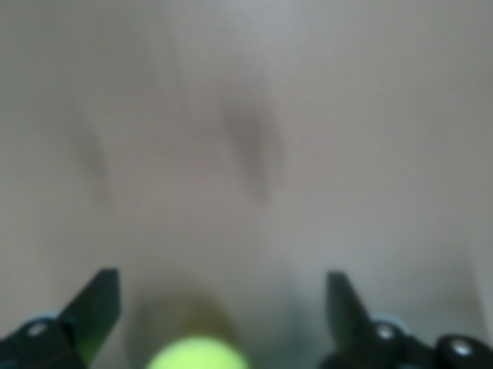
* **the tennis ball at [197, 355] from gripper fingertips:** 3 inches.
